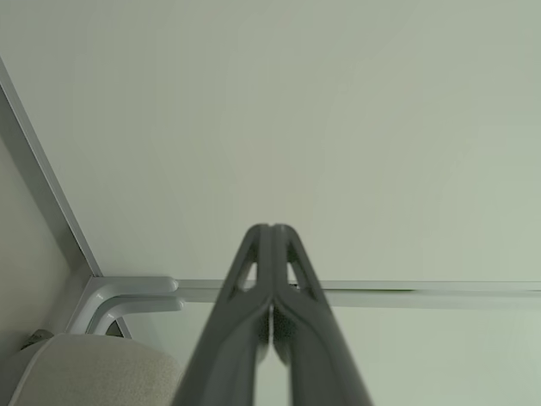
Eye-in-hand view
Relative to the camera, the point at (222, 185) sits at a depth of 72.3 centimeters.
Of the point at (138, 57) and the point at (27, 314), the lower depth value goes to the point at (138, 57).
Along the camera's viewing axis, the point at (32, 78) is 62.5 centimeters out.
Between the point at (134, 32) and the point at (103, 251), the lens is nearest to the point at (134, 32).
